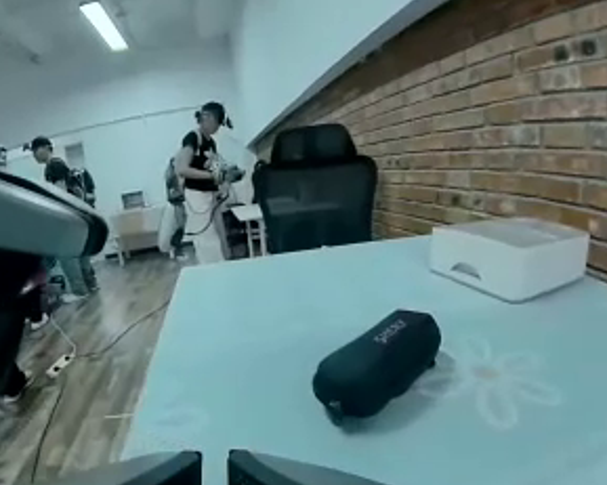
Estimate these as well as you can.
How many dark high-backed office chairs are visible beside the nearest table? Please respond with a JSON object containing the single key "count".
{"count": 1}
Give the depth of point (133, 225) relative to the camera.
429.4 cm.
If I'm looking through this camera, how far away is the case at pixel (374, 366)?
24.9 cm.
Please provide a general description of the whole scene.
A pale blue table with a faint floral pattern occupies the foreground, holding a dark elongated case and a white box. A dark office chair stands behind the table, next to a brick wall. In the background, people wearing caps or headgear stand in a room with a wood-look floor, and cables run across the floor.
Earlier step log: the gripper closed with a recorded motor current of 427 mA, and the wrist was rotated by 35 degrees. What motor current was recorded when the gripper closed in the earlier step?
The recorded motor current was 427 mA.
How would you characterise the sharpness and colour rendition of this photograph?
The image is somewhat soft, with a cool bluish-green tint over much of the scene.
